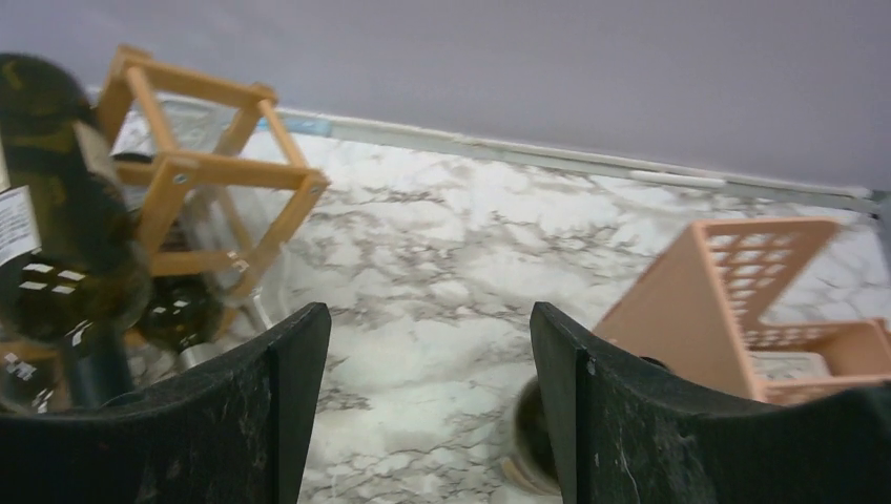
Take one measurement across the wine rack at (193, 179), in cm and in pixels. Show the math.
Actual span ≈ 17.1 cm
Edge pixels: (171, 274), (232, 80)
Span in the image = √((232 − 171)² + (274 − 80)²) = 203 px
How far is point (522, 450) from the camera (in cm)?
26.8
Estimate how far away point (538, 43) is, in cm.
47.8
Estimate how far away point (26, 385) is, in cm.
30.2
